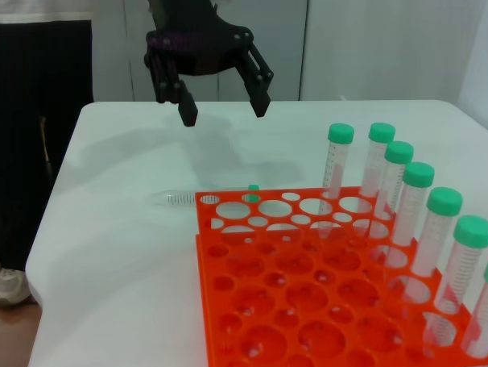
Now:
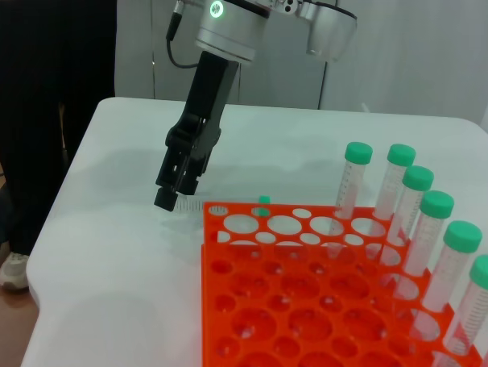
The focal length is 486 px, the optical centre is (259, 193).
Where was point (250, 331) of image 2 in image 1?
[250, 312]
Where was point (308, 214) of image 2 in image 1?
[297, 197]
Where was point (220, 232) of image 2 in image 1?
[213, 219]
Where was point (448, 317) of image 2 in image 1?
[436, 280]
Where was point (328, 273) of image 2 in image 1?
[321, 249]
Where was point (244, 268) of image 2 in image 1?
[239, 251]
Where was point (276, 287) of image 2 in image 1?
[272, 266]
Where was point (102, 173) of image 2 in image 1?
[91, 174]
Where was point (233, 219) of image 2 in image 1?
[225, 207]
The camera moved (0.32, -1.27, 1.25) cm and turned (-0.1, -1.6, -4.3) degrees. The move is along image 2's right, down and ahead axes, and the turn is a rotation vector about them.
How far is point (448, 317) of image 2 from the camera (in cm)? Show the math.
Same point in image 1: (436, 280)
Lens distortion: small
With the camera's turn undone = (436, 280) rotated by (0.1, 1.6, 4.3) degrees = (444, 294)
Disparity in y = 294 - 317 = -23 px
Pixels from centre = 294 - 193 = 101 px
Depth = (focal length · move down - pixels from centre · move ahead) / disparity = (486 · (-1.27) - 101 · 1.25) / (-23) = (-617.22 - 126.25) / (-23) = -743.47 / (-23) = 32.3 cm
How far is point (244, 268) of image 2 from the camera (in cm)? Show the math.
Same point in image 1: (239, 251)
Lens distortion: small
With the camera's turn undone = (239, 251) rotated by (0.1, 1.6, 4.3) degrees = (248, 249)
Disparity in y = 249 - 268 = -19 px
Pixels from centre = 249 - 193 = 56 px
Depth = (focal length · move down - pixels from centre · move ahead) / disparity = (486 · (-1.27) - 56 · 1.25) / (-19) = (-617.22 - 70) / (-19) = -687.22 / (-19) = 36.2 cm
